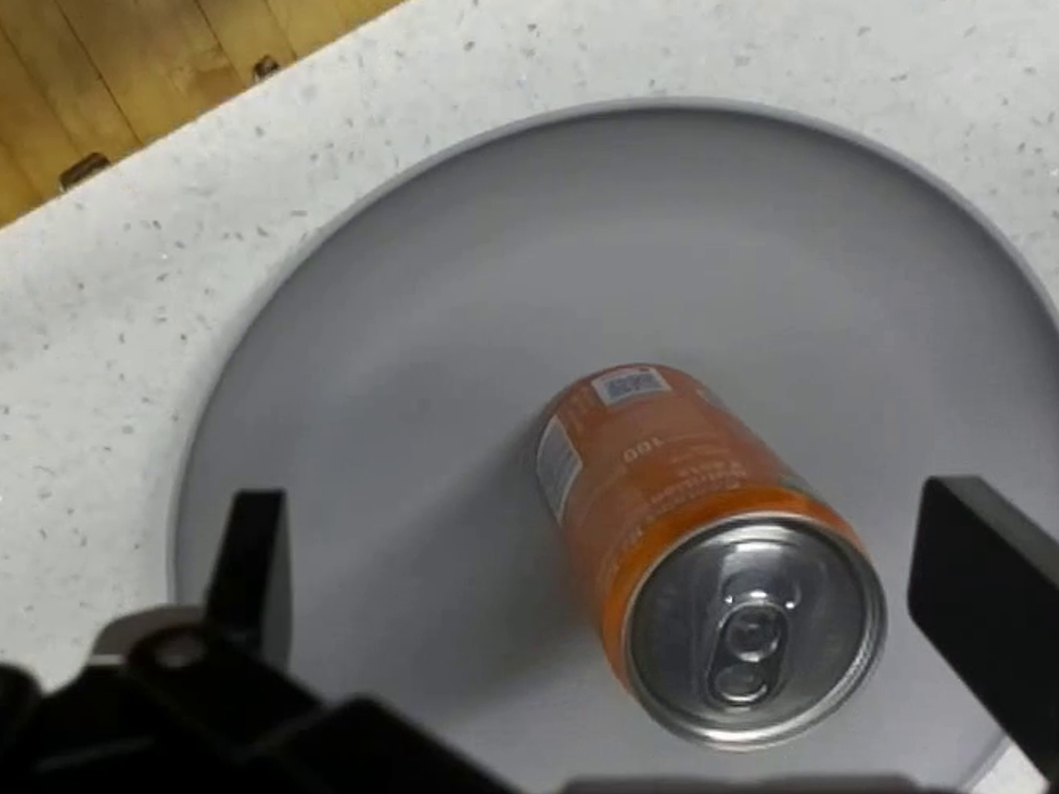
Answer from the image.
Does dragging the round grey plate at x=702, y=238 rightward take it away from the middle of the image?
Yes.
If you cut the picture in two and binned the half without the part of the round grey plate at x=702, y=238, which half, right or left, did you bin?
Left.
